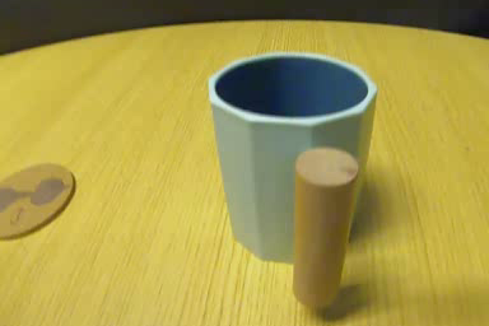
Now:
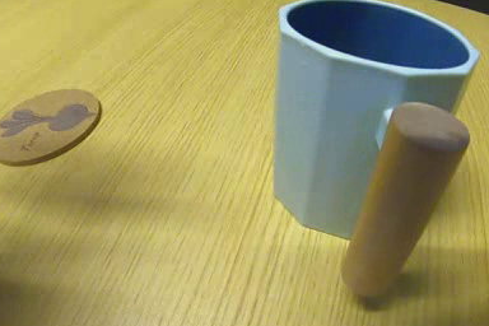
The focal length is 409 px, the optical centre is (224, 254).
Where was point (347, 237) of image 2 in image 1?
[293, 264]
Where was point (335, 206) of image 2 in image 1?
[283, 240]
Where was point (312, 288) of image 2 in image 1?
[275, 310]
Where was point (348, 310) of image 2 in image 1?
[308, 324]
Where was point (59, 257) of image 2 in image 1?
[58, 315]
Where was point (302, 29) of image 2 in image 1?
[226, 97]
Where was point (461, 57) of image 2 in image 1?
[361, 96]
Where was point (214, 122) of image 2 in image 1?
[173, 180]
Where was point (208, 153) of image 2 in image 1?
[172, 208]
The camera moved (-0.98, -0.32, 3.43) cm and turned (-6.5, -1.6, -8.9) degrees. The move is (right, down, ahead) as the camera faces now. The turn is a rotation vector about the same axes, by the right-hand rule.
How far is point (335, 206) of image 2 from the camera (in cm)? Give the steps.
Same point in image 1: (283, 240)
Lens distortion: too large to triangulate
Depth ≈ 17.4 cm
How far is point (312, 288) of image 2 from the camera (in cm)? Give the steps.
Same point in image 1: (275, 310)
Lens distortion: too large to triangulate
Depth ≈ 17.8 cm
